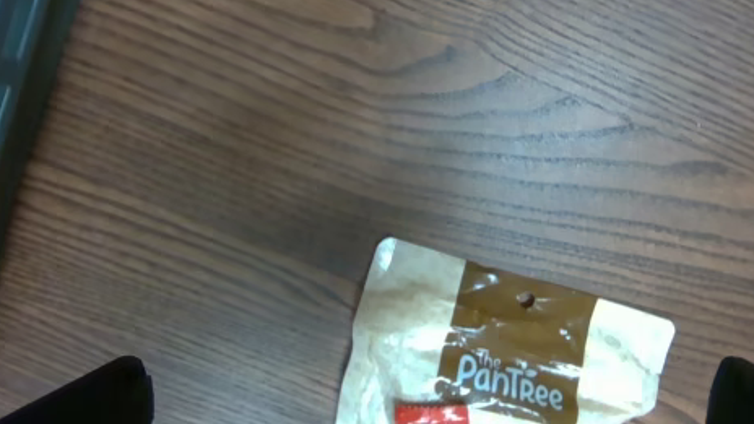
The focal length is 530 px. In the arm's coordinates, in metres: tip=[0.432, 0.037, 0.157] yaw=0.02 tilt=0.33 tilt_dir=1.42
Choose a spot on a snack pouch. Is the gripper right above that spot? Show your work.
Snack pouch: at (498, 345)
Where the gripper would land: (400, 228)
Gap right in the picture ≈ 0.046 m
Gap up in the picture ≈ -0.054 m
Picture right, in the arm's axes = (cos(yaw), sin(yaw)) = (cos(0.02), sin(0.02)) = (1.000, 0.020)
Picture up, in the arm's axes = (-sin(yaw), cos(yaw)) = (-0.020, 1.000)
Move = gap right × picture right + gap up × picture up = 0.046 × (1.000, 0.020) + (-0.054) × (-0.020, 1.000) = (0.047, -0.053) m
New position = tip + move = (0.432, 0.037) + (0.047, -0.053) = (0.479, -0.016) m
Distance to move = √(0.047² + (-0.053)²) = 0.071 m
Lined up (within 0.02 m)? 0.071 ≥ 0.02, so no
